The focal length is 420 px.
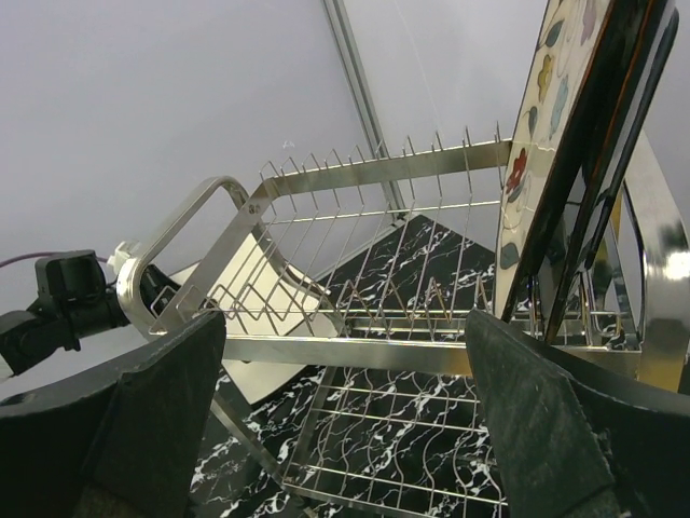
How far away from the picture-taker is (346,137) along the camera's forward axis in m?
0.933

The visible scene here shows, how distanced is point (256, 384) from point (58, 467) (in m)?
0.729

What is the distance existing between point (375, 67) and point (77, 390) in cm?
84.3

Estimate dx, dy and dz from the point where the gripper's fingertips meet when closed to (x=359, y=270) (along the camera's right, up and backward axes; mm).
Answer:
(24, 5, -782)

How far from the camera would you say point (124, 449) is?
0.081 meters

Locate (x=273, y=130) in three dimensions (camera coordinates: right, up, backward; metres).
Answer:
(-0.153, 0.269, -0.849)

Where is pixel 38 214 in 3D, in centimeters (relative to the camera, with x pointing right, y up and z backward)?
(-53.4, 8.5, -71.6)

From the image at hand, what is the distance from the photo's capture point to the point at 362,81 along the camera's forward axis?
872mm

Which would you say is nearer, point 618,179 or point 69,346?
point 618,179

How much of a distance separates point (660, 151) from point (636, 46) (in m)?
0.383

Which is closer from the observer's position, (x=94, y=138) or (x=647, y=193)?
(x=647, y=193)

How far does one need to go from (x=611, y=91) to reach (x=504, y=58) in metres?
0.453

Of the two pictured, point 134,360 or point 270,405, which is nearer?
point 134,360

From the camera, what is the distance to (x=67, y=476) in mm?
65

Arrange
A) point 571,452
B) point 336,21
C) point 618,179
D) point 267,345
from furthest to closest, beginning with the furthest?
point 336,21, point 267,345, point 618,179, point 571,452

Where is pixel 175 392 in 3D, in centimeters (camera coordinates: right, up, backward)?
(-4.4, -3.2, -10.5)

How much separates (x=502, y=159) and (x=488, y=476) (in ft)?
1.282

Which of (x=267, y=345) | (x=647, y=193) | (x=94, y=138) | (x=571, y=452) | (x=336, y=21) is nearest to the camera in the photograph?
(x=571, y=452)

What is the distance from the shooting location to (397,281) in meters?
0.868

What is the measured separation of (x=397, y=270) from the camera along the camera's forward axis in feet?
2.926

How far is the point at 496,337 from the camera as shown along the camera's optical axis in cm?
11.7

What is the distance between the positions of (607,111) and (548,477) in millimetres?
138

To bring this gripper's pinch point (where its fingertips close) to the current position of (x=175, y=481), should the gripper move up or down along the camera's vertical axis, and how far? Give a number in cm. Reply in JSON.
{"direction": "down", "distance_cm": 3.5}

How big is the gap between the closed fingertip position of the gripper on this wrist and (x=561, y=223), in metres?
0.122

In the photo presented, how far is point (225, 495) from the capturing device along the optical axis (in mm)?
629

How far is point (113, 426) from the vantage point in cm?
7.8

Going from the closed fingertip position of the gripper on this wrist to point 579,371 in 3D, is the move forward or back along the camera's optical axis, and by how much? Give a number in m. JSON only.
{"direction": "back", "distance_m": 0.062}
